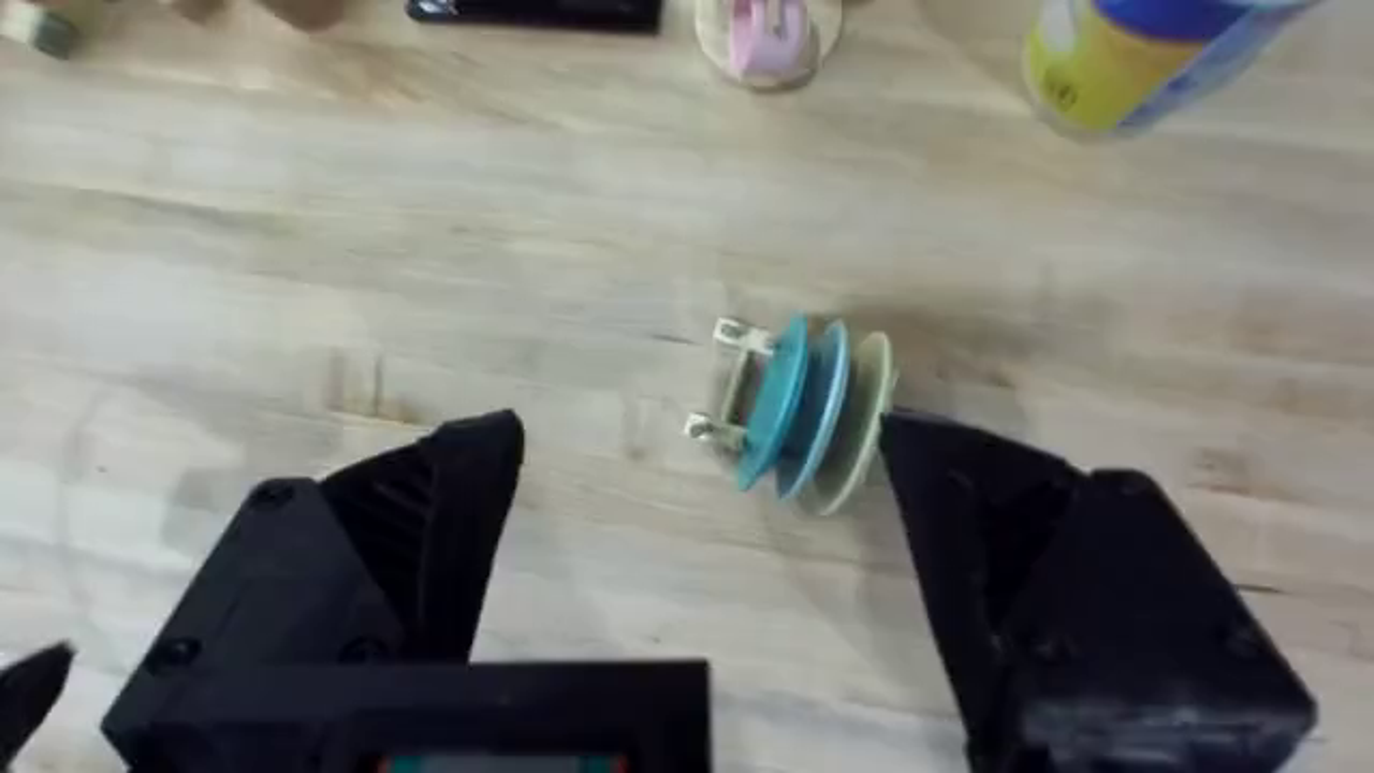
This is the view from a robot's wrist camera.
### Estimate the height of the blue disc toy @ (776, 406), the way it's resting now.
In this pose, the height of the blue disc toy @ (776, 406) is 9.9 centimeters.

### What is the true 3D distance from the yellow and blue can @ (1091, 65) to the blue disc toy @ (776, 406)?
Going straight from the yellow and blue can @ (1091, 65) to the blue disc toy @ (776, 406) covers 25.8 centimeters.

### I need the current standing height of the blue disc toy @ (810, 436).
As it sits, the blue disc toy @ (810, 436) is 11.5 centimeters tall.

